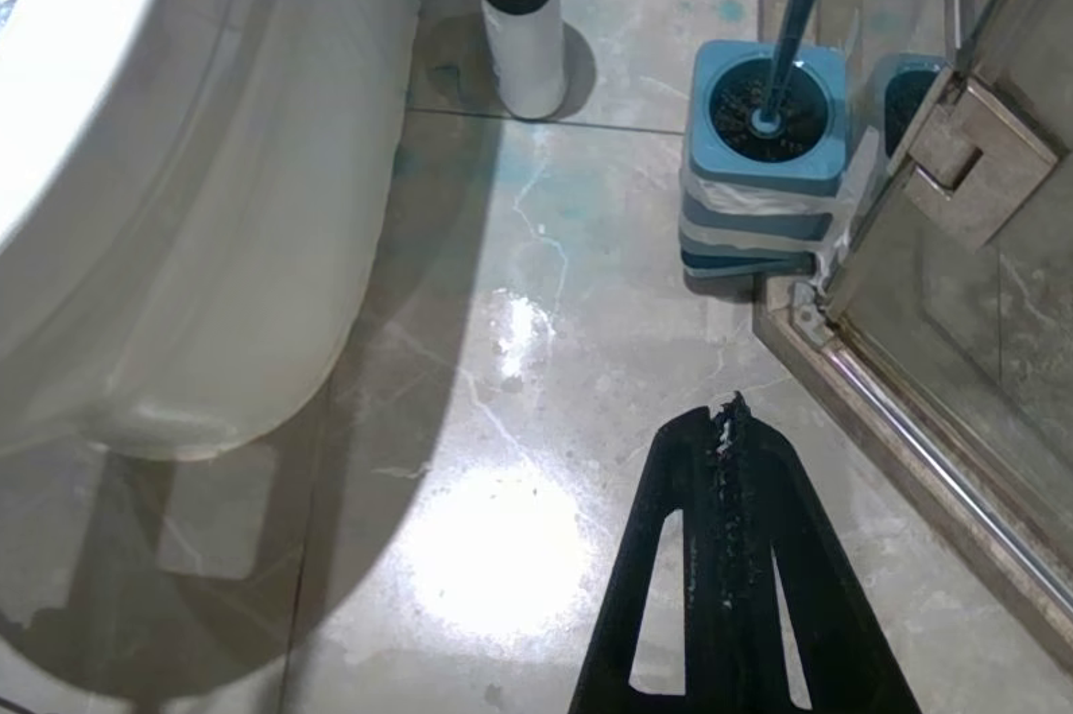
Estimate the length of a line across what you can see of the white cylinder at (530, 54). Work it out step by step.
True size ≈ 5.5 cm
Edge pixels: (492, 60), (563, 50)
Size in the image = √((563 − 492)² + (60 − 50)²) = 72 px
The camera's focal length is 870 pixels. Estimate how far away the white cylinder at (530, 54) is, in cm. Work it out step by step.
Depth = focal length × true size ÷ size in the image = 870 × 5.5 ÷ 72 = 66.5 cm
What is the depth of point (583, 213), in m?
0.703
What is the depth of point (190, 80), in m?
0.280
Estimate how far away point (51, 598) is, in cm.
62.7
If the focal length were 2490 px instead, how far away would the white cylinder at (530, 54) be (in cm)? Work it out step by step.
Depth = focal length × true size ÷ size in the image = 2490 × 5.5 ÷ 72 = 190.2 cm
